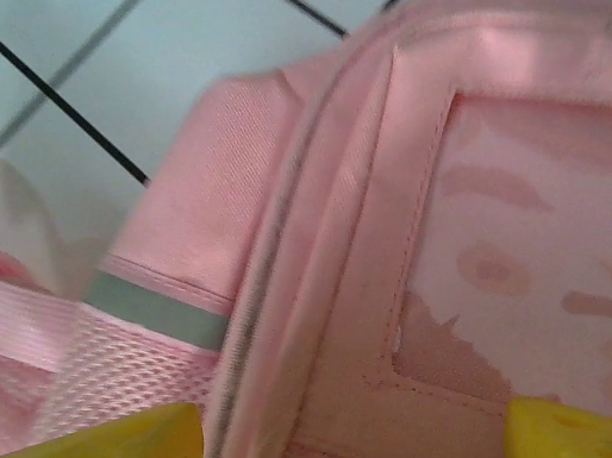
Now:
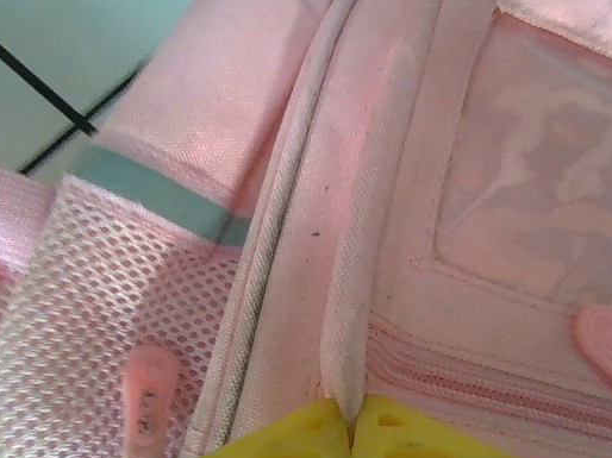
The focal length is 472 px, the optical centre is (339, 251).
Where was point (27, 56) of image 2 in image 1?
[147, 166]
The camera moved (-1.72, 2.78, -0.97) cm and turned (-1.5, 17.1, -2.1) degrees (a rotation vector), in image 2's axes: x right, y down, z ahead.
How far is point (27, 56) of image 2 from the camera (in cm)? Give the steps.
In image 1: (147, 166)
Lens distortion: small
Corrected for the turn = (147, 166) rotated by (1.5, -17.1, 2.1) degrees = (-44, 124)
Shift in x = -44 - 27 = -71 px
Pixels from centre = -44 - 339 = -383 px
Depth = (focal length × move right - pixels from centre × move ahead) / shift = (472 × (-1.72) - (-383) × (-0.97)) / (-71) = (-811.84 - 371.51) / (-71) = -1183.35 / (-71) = 16.7 cm
